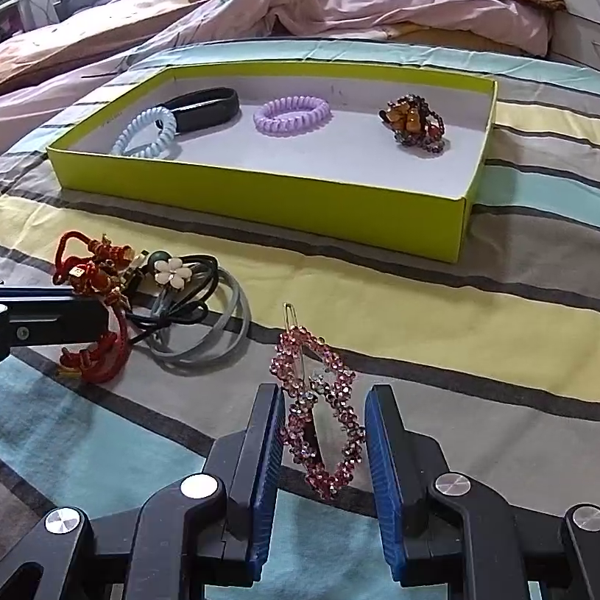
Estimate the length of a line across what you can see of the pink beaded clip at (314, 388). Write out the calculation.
Actual size ≈ 5.2 cm
Endpoints: (304, 328), (333, 498)
Size in the image = √((333 − 304)² + (498 − 328)²) = 172 px
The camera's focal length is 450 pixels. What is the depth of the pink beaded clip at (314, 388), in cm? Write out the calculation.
Distance = focal length × actual size / size in the image = 450 × 5.2 / 172 = 13.6 cm
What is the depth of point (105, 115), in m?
0.313
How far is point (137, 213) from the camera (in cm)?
25.1
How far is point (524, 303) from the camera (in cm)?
17.4
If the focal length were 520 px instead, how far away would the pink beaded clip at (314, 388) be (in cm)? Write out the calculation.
Distance = focal length × actual size / size in the image = 520 × 5.2 / 172 = 15.7 cm
